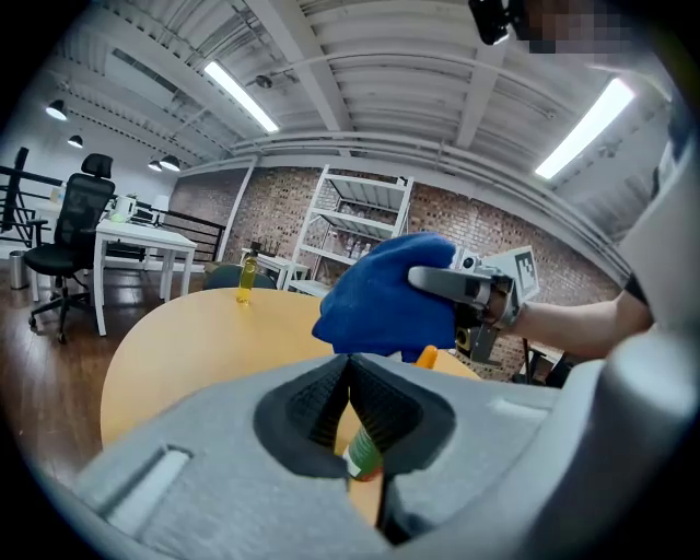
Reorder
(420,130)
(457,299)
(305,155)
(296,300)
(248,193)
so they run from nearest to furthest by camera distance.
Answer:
(457,299)
(296,300)
(420,130)
(305,155)
(248,193)

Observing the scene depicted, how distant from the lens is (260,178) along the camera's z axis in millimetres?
2789

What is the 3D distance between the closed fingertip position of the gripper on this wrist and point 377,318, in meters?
0.06

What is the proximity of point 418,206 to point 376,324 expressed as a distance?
2282 millimetres

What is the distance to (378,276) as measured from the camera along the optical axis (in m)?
0.17

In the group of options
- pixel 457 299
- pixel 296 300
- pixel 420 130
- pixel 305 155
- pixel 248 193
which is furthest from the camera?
pixel 248 193

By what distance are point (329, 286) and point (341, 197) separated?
4.252ft

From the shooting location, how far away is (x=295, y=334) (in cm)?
43.6

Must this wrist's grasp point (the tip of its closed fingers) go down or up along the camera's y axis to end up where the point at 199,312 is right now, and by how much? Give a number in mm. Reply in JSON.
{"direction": "down", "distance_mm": 40}

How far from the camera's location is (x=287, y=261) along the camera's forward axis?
2.12 metres

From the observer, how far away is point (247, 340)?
1.052 ft

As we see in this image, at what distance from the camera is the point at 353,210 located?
7.452 ft

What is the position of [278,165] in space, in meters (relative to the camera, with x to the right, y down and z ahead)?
(-1.350, -2.122, 2.676)

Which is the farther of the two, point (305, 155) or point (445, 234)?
point (305, 155)

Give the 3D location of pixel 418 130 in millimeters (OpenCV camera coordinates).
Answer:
(946, -1981, 1706)

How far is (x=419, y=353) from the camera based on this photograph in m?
0.16

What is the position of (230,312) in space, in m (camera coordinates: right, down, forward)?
(-0.335, 0.103, 0.402)

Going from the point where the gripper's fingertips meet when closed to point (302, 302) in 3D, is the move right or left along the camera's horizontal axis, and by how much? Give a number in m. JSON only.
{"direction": "left", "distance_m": 0.223}

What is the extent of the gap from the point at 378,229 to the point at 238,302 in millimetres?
1518

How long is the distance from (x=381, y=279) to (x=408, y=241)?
0.175 feet

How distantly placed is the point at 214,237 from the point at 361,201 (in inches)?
121.79

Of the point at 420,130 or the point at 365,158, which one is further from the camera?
the point at 365,158

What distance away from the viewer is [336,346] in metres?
0.18

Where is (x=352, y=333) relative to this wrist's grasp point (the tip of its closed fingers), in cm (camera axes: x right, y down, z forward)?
(-0.4, 0.7, 5.9)

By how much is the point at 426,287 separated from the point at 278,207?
10.016ft

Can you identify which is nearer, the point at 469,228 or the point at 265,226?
the point at 469,228

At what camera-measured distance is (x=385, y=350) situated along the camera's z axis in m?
0.16
